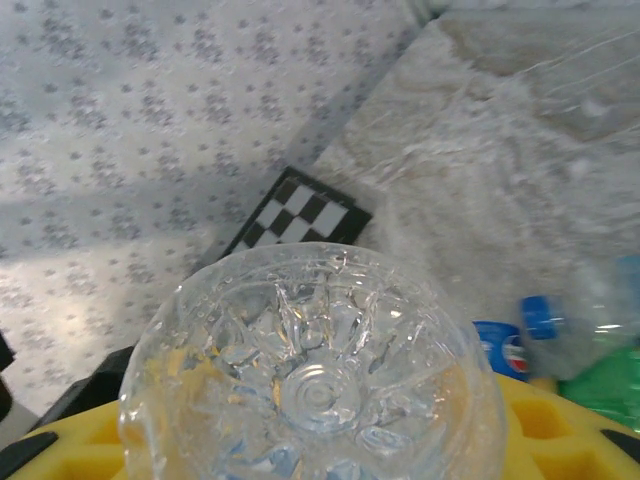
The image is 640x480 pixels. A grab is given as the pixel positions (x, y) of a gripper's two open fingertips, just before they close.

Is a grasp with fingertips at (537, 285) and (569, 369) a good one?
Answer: Yes

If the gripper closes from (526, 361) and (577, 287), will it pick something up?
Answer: No

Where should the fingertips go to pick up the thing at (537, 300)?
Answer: [[532, 292], [566, 362]]

